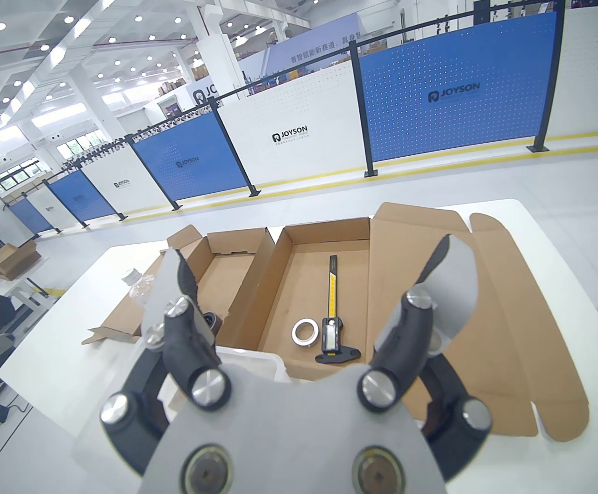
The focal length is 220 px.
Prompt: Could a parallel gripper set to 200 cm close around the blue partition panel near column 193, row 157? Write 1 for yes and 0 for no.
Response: 1

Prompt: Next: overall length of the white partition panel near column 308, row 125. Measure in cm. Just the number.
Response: 141.5

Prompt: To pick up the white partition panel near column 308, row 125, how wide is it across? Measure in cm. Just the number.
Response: 95.7

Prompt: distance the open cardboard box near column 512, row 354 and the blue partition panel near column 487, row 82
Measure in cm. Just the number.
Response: 226.6

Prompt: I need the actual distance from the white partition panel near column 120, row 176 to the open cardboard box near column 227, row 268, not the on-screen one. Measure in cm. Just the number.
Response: 407.5

